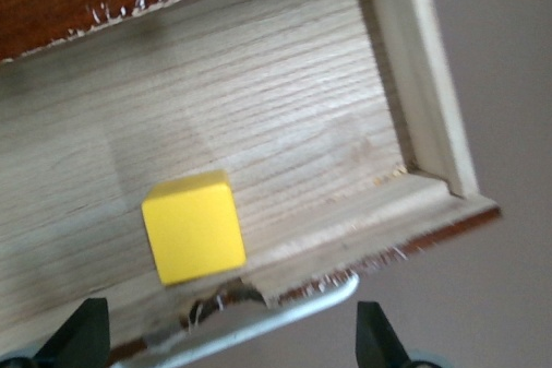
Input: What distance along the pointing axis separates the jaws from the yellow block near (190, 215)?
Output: 6.6 cm.
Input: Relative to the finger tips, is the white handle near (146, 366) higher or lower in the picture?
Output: Lower.
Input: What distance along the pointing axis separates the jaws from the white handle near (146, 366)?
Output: 8.4 cm.
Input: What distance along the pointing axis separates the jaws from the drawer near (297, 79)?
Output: 12.3 cm.
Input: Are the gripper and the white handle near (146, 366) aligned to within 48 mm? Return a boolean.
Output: False
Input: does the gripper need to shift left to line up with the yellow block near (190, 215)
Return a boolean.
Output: True
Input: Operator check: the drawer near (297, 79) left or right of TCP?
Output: Right.
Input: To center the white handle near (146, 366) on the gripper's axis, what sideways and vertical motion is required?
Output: 6.0 cm left; 7.8 cm down.
